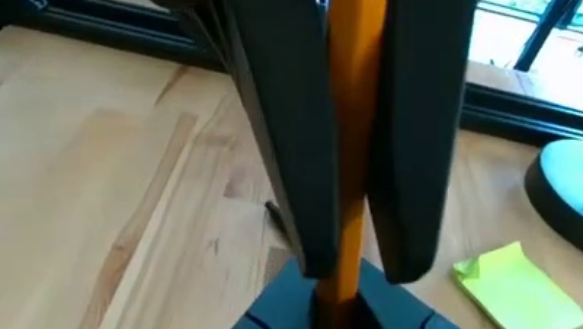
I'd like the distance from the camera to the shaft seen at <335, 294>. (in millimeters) Estimated at 83 millimeters.
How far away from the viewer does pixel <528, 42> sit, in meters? About 2.43 meters from the camera.
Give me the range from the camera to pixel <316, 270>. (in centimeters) Maybe 7 centimeters.
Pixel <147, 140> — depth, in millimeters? Somewhere near 398 millimeters.
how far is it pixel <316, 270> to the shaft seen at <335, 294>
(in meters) The distance is about 0.01 meters.
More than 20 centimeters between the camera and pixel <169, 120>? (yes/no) yes
